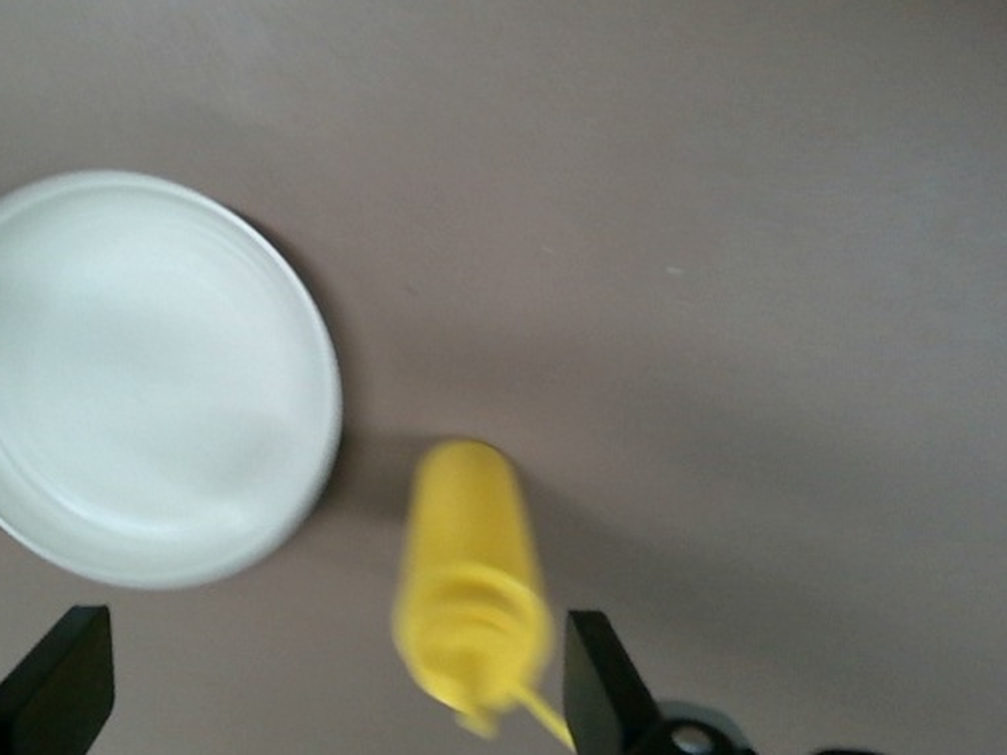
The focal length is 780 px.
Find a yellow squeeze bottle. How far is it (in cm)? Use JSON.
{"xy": [474, 622], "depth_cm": 24.1}
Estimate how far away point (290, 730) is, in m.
0.422
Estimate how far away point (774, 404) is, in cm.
36.6
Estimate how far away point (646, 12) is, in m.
0.336
